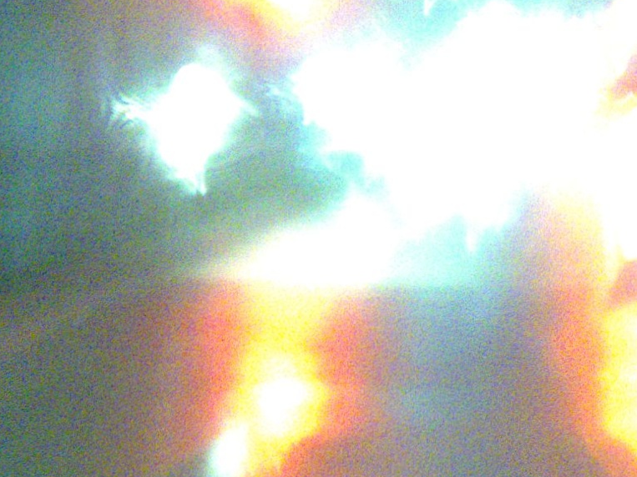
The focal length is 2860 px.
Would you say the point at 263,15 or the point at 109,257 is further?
the point at 263,15

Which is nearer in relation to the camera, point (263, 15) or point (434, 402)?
point (434, 402)

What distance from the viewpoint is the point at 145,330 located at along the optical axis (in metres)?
19.3

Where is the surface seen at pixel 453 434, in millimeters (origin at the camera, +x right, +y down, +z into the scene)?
(641, 923, 13599)

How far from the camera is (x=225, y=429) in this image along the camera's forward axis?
1383 cm

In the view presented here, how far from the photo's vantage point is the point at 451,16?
7490 centimetres

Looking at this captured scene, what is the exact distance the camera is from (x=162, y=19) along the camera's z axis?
3268cm

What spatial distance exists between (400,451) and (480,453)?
1.31 feet

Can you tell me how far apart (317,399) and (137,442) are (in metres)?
2.34

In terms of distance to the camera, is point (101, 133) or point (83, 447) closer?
point (83, 447)

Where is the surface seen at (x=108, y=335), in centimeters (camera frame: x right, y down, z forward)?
(-141, 65, 1922)

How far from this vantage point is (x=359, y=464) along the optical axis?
12638 millimetres

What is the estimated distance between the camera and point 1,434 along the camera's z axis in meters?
13.3

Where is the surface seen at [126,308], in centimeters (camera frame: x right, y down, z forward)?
(-138, 50, 2057)

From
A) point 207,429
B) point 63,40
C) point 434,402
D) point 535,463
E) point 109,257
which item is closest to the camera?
point 535,463

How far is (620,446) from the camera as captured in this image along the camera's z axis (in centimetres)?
1344

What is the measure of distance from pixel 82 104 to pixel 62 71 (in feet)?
1.26

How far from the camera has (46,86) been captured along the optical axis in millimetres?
27723

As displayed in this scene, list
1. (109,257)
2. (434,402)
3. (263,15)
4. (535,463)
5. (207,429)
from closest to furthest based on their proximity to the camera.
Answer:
(535,463)
(207,429)
(434,402)
(109,257)
(263,15)

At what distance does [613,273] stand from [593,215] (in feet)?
1.61

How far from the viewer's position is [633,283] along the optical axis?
2333cm

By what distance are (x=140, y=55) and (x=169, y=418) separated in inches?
680

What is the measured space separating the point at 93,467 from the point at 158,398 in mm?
2756
